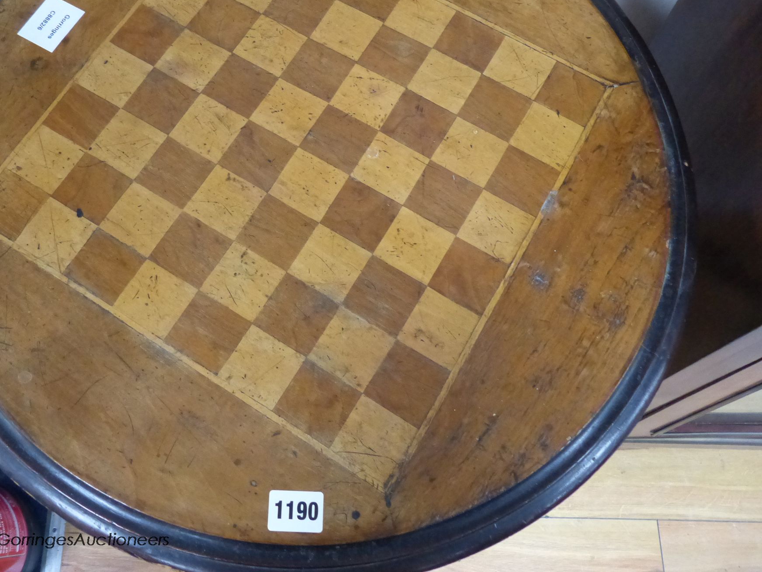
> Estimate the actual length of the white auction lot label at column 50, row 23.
39 millimetres.
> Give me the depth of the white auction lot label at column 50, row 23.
539 millimetres.
